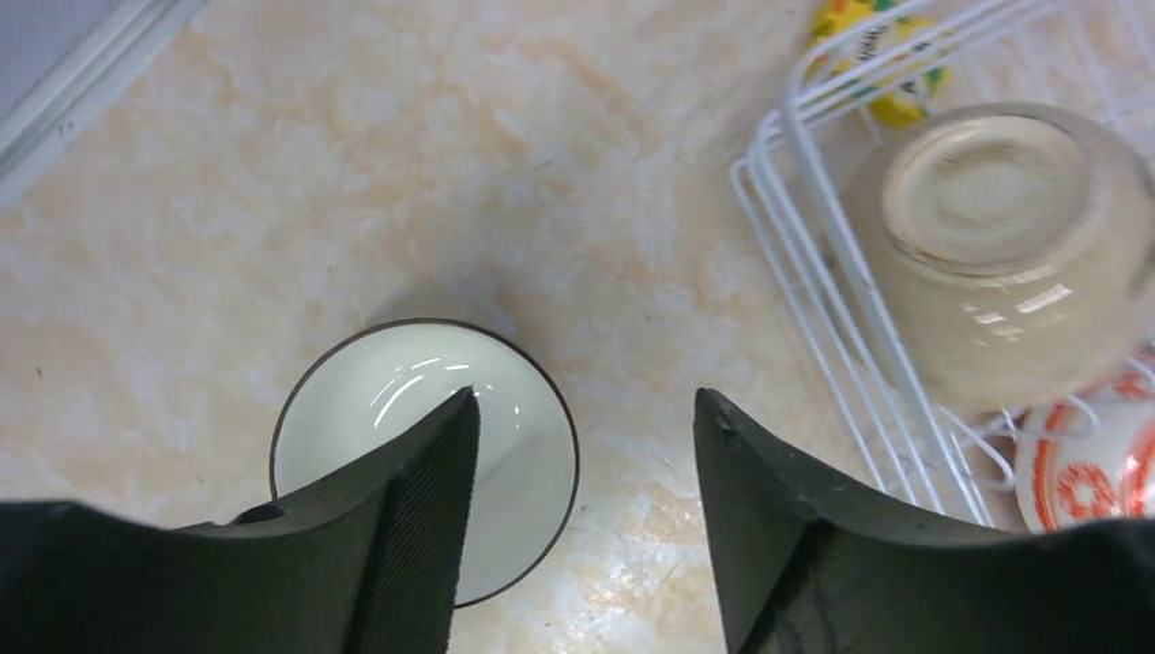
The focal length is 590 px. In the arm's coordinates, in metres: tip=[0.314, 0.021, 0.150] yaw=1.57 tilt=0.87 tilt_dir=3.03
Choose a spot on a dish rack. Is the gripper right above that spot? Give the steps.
Dish rack: at (1060, 53)
Going straight down, the gripper lands at: (547, 364)
Error right in the picture ≈ 0.273 m
Error up in the picture ≈ 0.165 m
Picture right, in the arm's axes = (cos(yaw), sin(yaw)) = (cos(1.57), sin(1.57)) = (0.001, 1.000)
Picture up, in the arm's axes = (-sin(yaw), cos(yaw)) = (-1.000, 0.001)
Move = error right · picture right + error up · picture up = 0.273 · (0.001, 1.000) + 0.165 · (-1.000, 0.001) = (-0.165, 0.273) m
Target = tip + move = (0.314, 0.021) + (-0.165, 0.273) = (0.149, 0.294) m
Length of the move = √((-0.165)² + 0.273²) = 0.319 m
Lined up (within 0.02 m)? 0.319 ≥ 0.02, so no
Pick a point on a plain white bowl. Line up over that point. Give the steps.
Plain white bowl: at (391, 374)
Going straight down, the gripper lands at: (547, 364)
Error right in the picture ≈ -0.072 m
Error up in the picture ≈ -0.004 m
Picture right, in the arm's axes = (cos(yaw), sin(yaw)) = (cos(1.57), sin(1.57)) = (0.001, 1.000)
Picture up, in the arm's axes = (-sin(yaw), cos(yaw)) = (-1.000, 0.001)
Move = error right · picture right + error up · picture up = -0.072 · (0.001, 1.000) + (-0.004) · (-1.000, 0.001) = (0.004, -0.072) m
Target = tip + move = (0.314, 0.021) + (0.004, -0.072) = (0.318, -0.051) m
Length of the move = √(0.004² + (-0.072)²) = 0.072 m
Lined up to begin with (within 0.02 m)? 0.072 ≥ 0.02, so no
